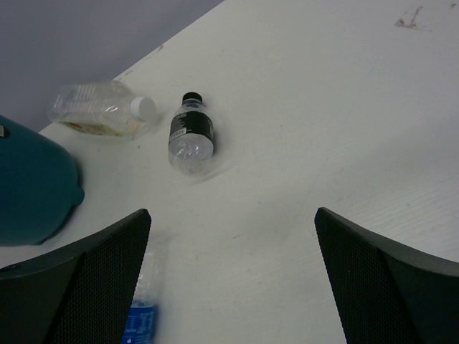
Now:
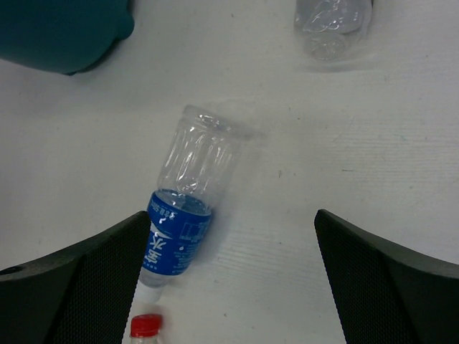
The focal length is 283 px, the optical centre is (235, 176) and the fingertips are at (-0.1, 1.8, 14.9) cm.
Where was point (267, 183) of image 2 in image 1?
[190, 267]
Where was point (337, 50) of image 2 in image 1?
[200, 168]
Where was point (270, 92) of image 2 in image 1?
[176, 204]
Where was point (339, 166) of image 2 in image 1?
[230, 236]
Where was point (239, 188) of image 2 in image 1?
[173, 279]
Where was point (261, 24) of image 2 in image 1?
[162, 166]
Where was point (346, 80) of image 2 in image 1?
[217, 182]
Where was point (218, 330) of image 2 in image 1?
out of view
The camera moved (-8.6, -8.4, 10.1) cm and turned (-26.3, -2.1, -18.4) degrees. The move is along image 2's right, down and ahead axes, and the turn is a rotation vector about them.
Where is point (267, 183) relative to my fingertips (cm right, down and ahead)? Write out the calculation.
Same point in image 1: (190, 267)
Lens distortion: small
With the camera's turn undone = (190, 267) rotated by (26.3, 2.1, 18.4) degrees = (197, 119)
Parallax in x = 197 - 267 = -70 px
Pixels from centre = 197 - 235 = -38 px
Depth = (focal length · move right - pixels from centre · move ahead) / parallax = (283 · (-8.6) - (-38) · 10.1) / (-70) = (-2433.8 - (-383.8)) / (-70) = -2050 / (-70) = 29.3 cm
Right of the camera = (x - centre x) · depth / focal length = (267 - 235) · 29.3 / 283 = 3.3 cm
Down from the camera = (y - centre y) · depth / focal length = (183 - 176) · 29.3 / 283 = 0.7 cm
From the fingertips = (right, down, depth) - fingertips = (3.3, 0.7, 29.3) - (-0.1, 1.8, 14.9) = (3.4, -1.1, 14.4) cm
Would closing now pinch that exact spot? no
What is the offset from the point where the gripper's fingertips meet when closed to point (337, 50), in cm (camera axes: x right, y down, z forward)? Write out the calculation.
Same point in image 1: (200, 168)
Lens distortion: small
With the camera's turn undone = (200, 168) rotated by (26.3, 2.1, 18.4) degrees = (234, 18)
Parallax in x = 234 - 337 = -103 px
Pixels from centre = 234 - 235 = -1 px
Depth = (focal length · move right - pixels from centre · move ahead) / parallax = (283 · (-8.6) - (-1) · 10.1) / (-103) = (-2433.8 - (-10.1)) / (-103) = -2423.7 / (-103) = 23.5 cm
Right of the camera ≈ 8.6 cm
Down from the camera ≈ -10.6 cm
From the fingertips = (right, down, depth) - fingertips = (8.6, -10.6, 23.5) - (-0.1, 1.8, 14.9) = (8.7, -12.4, 8.6) cm
Would closing now pinch that exact spot? no
